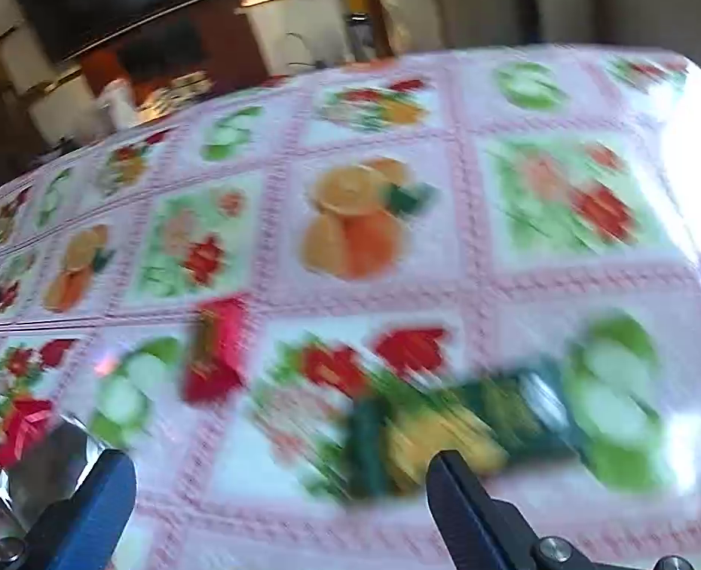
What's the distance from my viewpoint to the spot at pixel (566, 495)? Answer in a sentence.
From the lens, the spot at pixel (566, 495) is about 14.8 cm away.

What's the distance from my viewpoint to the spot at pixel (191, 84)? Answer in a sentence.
From the lens, the spot at pixel (191, 84) is about 219.4 cm away.

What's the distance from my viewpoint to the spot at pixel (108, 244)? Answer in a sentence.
From the lens, the spot at pixel (108, 244) is about 34.1 cm away.

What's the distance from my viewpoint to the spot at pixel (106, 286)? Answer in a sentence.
From the lens, the spot at pixel (106, 286) is about 31.5 cm away.

